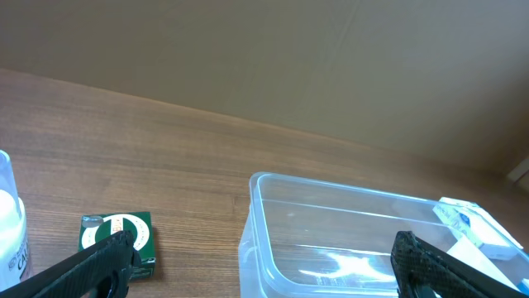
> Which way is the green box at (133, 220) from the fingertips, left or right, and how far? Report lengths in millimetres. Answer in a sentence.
The left/right gap between the gripper fingers and the green box at (133, 220) measures 132 mm left.
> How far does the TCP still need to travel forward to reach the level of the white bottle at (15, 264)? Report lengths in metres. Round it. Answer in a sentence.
The fingertips would draw level with the white bottle at (15, 264) after a forward move of 0.04 m.
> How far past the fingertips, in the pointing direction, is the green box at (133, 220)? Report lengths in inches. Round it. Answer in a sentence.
Looking down the gripper's axis, the fingertips are behind the green box at (133, 220) by 5 in.
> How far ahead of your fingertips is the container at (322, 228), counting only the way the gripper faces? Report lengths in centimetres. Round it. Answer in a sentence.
Depth-wise, along the approach, the container at (322, 228) lies in front of the fingers by 19 cm.
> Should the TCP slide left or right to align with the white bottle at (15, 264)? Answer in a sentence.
Horizontally, the white bottle at (15, 264) is offset from the gripper to the left.
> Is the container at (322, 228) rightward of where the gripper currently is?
Yes.
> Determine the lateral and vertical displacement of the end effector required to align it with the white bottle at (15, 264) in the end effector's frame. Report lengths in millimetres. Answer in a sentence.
The alignment correction needed for the white bottle at (15, 264) in the gripper's frame is 144 mm left and 56 mm down.
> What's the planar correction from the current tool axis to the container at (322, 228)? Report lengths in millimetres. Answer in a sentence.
To line the gripper up with the container at (322, 228) in its own frame, it should move 73 mm right and 166 mm down.
